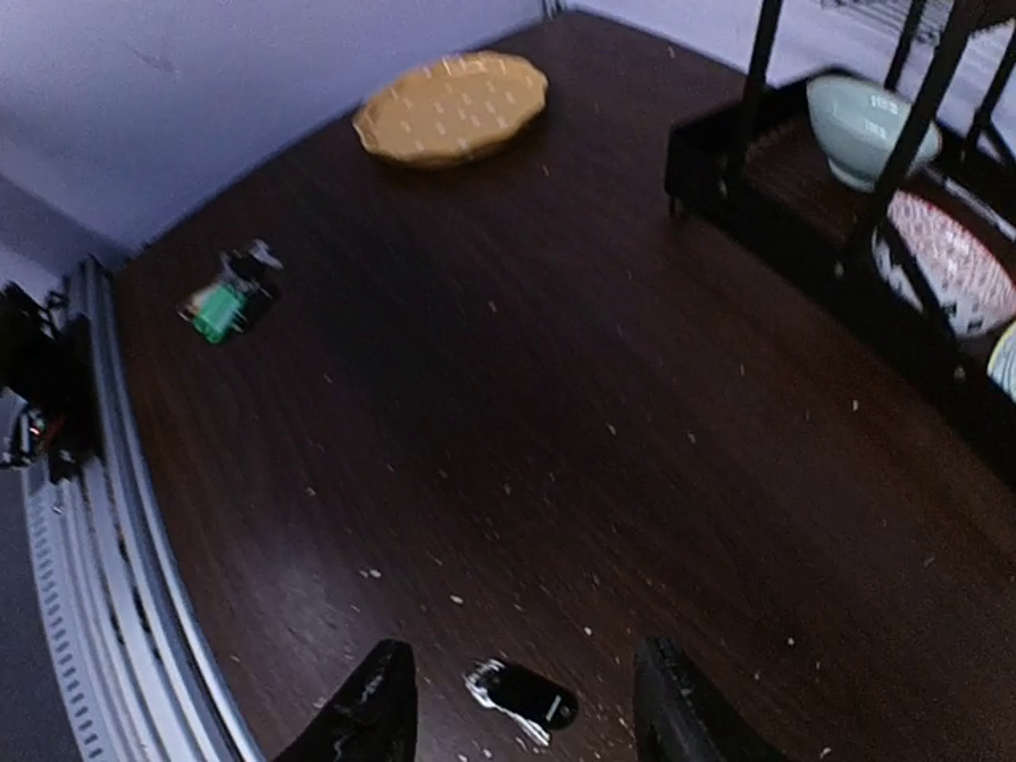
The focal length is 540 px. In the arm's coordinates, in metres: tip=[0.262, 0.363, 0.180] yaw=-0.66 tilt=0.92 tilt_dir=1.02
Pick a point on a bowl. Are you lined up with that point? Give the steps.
Bowl: at (864, 127)
Spot straight below the gripper: (575, 652)
Offset right in the picture: about 0.256 m
Offset up in the picture: about 0.327 m
Picture right, in the arm's axes = (cos(yaw), sin(yaw)) = (cos(-0.66), sin(-0.66)) = (0.790, -0.613)
Picture up, in the arm's axes = (-sin(yaw), cos(yaw)) = (0.613, 0.790)
Move = offset right * picture right + offset up * picture up = 0.256 * (0.790, -0.613) + 0.327 * (0.613, 0.790) = (0.403, 0.101) m
New position = tip + move = (0.262, 0.363) + (0.403, 0.101) = (0.665, 0.464) m
Distance to move = sqrt(0.403^2 + 0.101^2) = 0.415 m
Lined up (within 0.02 m)? 0.415 >= 0.02, so no
